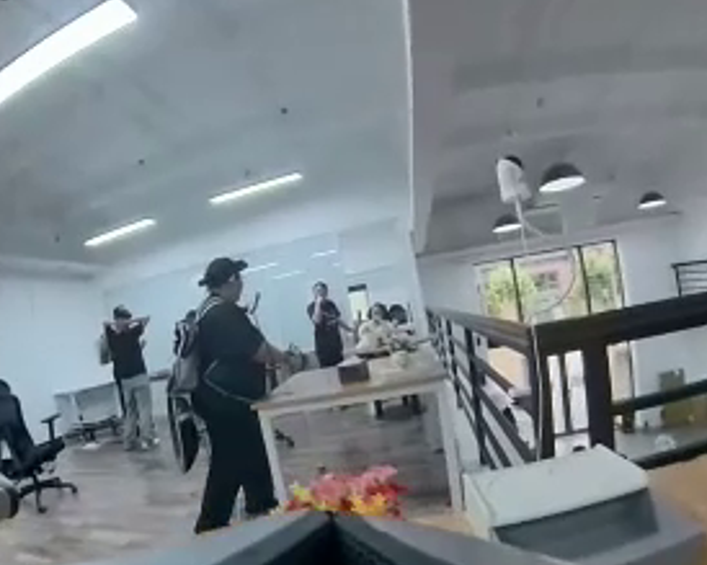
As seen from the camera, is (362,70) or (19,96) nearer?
(19,96)

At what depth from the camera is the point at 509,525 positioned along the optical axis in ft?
1.42

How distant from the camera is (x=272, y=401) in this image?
6.453 ft

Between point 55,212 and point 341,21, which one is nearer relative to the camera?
point 341,21

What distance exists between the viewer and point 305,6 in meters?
2.98

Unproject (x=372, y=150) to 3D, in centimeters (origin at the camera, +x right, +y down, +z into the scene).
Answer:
(28.9, -194.0, 566.2)

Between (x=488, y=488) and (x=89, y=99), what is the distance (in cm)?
455.0

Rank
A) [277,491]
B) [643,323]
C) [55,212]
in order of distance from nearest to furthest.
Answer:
[643,323]
[277,491]
[55,212]

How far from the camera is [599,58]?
12.853ft

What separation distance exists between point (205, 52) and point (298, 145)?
7.377 ft

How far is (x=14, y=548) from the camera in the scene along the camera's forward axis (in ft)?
5.84

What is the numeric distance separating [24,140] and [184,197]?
95.02 inches

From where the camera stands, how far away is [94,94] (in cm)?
327.5

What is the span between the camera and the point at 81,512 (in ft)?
7.79

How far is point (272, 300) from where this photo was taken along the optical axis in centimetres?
544.9

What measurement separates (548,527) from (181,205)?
239.84 inches

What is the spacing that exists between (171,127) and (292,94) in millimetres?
1491

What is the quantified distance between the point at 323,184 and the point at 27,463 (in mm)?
4907

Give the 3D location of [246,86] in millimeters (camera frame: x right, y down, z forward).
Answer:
(-1116, -2112, 3910)

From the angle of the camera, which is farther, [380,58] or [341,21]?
[380,58]

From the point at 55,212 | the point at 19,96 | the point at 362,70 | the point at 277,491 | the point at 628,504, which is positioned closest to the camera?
the point at 628,504

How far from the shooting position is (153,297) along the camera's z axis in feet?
17.65

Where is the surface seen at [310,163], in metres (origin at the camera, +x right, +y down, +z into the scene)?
(-0.616, -1.757, 5.666)
